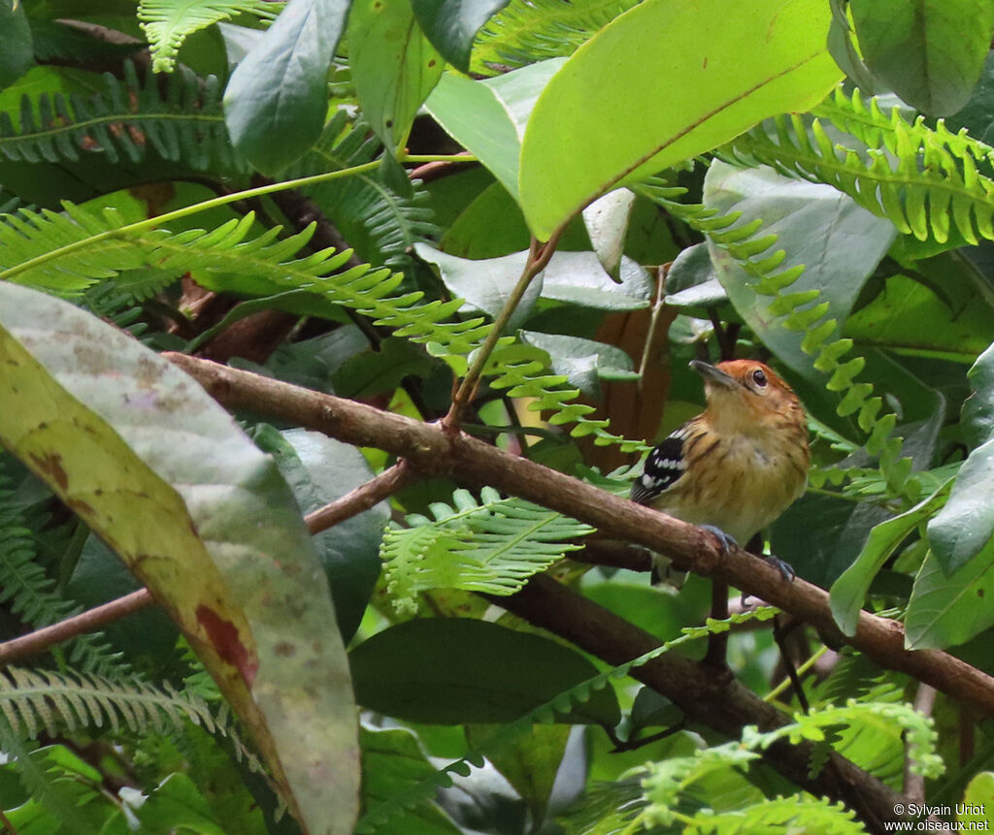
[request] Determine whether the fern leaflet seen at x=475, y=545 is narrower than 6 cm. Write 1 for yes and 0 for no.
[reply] 1
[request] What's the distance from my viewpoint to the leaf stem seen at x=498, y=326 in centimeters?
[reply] 49.8 cm.
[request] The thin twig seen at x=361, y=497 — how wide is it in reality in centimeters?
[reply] 0.7 cm.
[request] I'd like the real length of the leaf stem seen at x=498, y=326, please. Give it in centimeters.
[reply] 7.0 cm.
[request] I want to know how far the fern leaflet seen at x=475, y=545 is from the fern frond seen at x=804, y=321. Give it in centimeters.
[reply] 13.6 cm.
